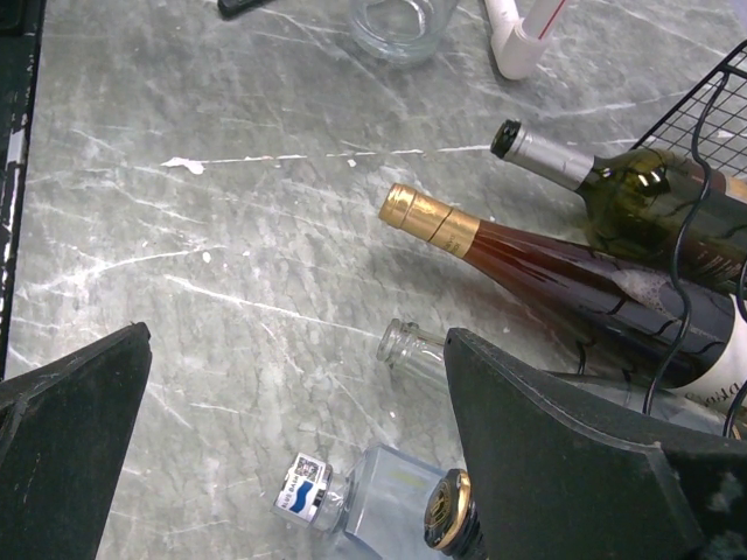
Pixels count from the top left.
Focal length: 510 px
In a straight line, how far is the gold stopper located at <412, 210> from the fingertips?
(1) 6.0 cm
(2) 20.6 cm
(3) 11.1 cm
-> (2)
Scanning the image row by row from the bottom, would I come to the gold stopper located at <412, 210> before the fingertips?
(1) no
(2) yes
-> (1)
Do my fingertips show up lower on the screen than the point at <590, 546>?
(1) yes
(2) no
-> (2)
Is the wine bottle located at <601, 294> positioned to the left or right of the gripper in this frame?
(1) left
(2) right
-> (2)
